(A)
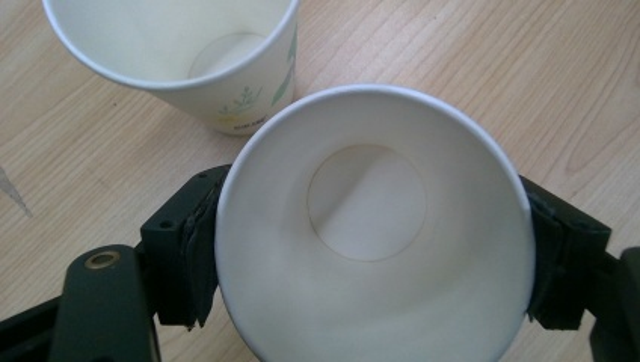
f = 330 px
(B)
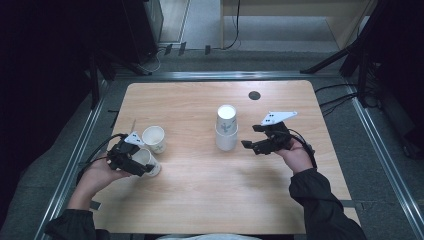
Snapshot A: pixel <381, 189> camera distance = 130 millimeters.
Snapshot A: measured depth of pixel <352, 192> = 132 millimeters.
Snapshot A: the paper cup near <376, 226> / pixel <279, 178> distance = 53 millimeters.
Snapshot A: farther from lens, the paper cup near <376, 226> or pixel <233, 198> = The paper cup near <376, 226>.
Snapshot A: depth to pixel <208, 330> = 146 millimeters.
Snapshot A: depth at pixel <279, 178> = 96 millimeters.
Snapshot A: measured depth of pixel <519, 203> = 73 millimeters.
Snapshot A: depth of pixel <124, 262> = 62 millimeters.
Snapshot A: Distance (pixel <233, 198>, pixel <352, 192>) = 65 millimeters.
